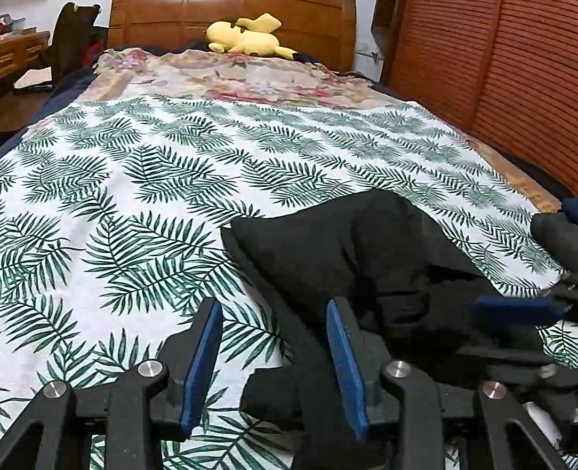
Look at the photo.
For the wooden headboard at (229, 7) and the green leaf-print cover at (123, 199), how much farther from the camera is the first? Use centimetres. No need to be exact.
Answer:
100 centimeters
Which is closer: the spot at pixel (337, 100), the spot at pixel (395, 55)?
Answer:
The spot at pixel (337, 100)
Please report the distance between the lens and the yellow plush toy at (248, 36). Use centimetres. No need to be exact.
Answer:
137 centimeters
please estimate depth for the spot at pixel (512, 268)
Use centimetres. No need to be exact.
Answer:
42 centimeters
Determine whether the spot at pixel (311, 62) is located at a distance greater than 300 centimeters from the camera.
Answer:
No
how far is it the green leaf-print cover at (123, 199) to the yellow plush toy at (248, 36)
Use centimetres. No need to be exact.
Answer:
133 centimeters
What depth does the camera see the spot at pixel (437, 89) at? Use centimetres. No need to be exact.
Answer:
121 centimeters
